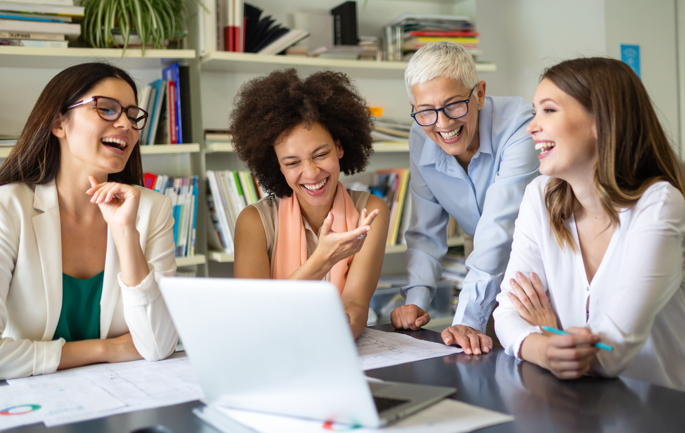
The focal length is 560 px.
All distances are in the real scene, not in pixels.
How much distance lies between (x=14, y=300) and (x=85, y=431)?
66 centimetres

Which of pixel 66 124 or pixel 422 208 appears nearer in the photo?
pixel 66 124

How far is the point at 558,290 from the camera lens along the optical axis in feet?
4.47

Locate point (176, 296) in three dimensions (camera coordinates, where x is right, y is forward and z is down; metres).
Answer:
(-0.25, 0.85, 0.12)

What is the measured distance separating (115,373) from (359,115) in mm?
1168

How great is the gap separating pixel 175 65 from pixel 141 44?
0.16 m

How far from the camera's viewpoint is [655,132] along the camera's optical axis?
130 cm

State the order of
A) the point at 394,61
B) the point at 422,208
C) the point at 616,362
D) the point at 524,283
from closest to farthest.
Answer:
the point at 616,362, the point at 524,283, the point at 422,208, the point at 394,61

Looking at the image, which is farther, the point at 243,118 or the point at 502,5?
the point at 502,5

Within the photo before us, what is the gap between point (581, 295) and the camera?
1.33 meters

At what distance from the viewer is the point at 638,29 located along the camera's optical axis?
281cm

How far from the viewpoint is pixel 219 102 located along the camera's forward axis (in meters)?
2.75

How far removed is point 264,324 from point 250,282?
61 mm

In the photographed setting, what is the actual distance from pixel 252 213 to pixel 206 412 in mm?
989

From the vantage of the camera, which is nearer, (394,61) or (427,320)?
(427,320)

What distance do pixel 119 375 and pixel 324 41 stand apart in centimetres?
217

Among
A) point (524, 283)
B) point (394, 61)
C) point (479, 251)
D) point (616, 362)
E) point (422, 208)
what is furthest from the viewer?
point (394, 61)

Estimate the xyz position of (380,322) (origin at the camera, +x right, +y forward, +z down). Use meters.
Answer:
(0.18, 2.74, 0.52)

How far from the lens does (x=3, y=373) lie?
45.9 inches

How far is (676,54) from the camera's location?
9.51 feet

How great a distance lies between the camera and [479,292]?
5.33ft

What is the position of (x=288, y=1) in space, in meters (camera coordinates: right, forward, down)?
(-0.28, 2.86, -1.09)

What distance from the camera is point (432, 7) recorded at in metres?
3.19
